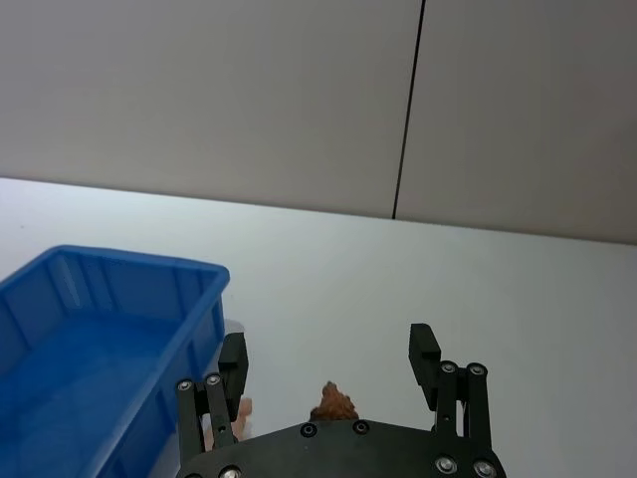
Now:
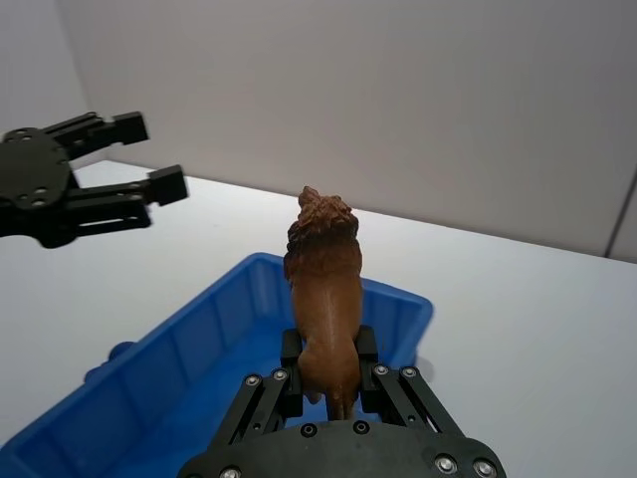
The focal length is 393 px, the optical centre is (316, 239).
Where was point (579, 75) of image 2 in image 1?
[349, 68]
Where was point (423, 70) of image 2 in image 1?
[223, 61]
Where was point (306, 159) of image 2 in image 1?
[124, 151]
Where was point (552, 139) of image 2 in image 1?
[338, 123]
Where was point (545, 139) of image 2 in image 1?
[333, 123]
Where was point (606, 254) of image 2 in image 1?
[393, 216]
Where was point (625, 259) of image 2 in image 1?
[405, 218]
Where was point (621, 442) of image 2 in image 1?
[382, 354]
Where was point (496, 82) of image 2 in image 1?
[287, 73]
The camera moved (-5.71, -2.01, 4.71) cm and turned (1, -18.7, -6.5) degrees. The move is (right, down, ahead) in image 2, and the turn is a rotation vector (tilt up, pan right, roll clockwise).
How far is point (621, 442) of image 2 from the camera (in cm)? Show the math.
Match in image 1: (382, 354)
Lens distortion: small
Corrected for the turn = (382, 354) rotated by (-1, 18.7, 6.5) degrees = (511, 390)
Shift in x = 511 − 621 = -110 px
Pixels from centre = 511 − 316 = 195 px
Depth = (focal length × move right − pixels from centre × move ahead) / shift = (393 × (-5.71) − 195 × 4.71) / (-110) = (-2244.03 − 918.45) / (-110) = -3162.48 / (-110) = 28.7 cm
